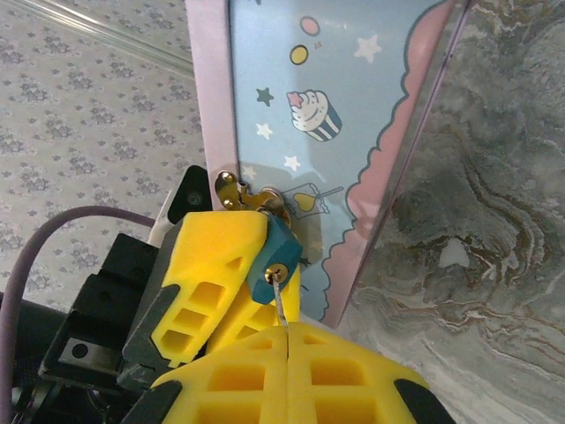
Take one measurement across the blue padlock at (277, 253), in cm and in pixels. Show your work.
Actual size ~ 2.8 cm
Edges: (261, 303), (287, 227)
Apparent size = sqrt((287 - 261)**2 + (303 - 227)**2) = 80 px
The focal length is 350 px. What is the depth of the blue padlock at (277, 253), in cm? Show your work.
Depth = focal length * actual size / apparent size = 350 * 2.8 / 80 = 12.2 cm
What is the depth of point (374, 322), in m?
0.248
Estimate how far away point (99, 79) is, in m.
0.732
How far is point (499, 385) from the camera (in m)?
0.152
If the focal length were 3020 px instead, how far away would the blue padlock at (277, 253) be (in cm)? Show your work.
Depth = focal length * actual size / apparent size = 3020 * 2.8 / 80 = 105.7 cm
